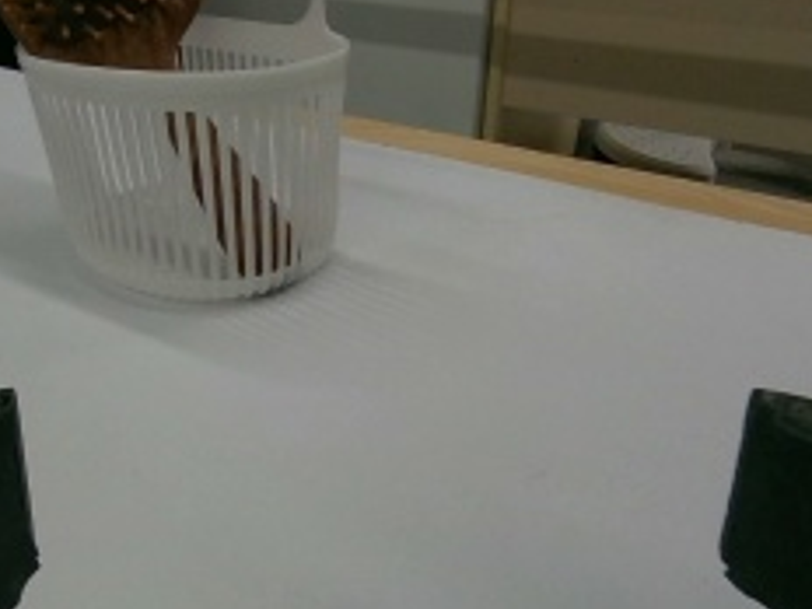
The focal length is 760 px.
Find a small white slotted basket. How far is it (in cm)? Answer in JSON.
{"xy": [190, 152], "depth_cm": 27.9}
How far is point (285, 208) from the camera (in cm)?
30.4
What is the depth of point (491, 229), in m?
0.371
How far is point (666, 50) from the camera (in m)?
1.266
